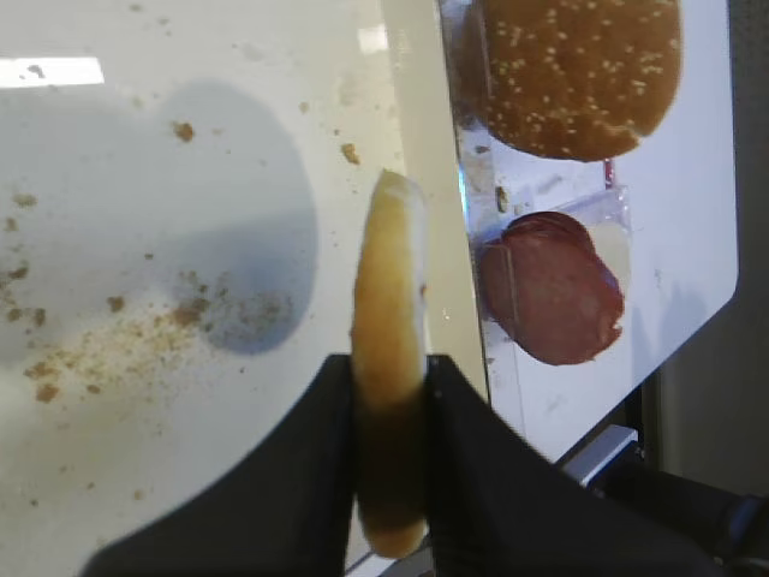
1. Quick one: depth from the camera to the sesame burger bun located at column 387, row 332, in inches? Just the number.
4.0
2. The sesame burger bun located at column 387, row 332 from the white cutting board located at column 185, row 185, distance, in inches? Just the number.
4.7
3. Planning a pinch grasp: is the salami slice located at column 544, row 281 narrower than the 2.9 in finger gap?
Yes.
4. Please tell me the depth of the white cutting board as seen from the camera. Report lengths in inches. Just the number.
7.7
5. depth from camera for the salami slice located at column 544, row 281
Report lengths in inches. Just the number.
10.4
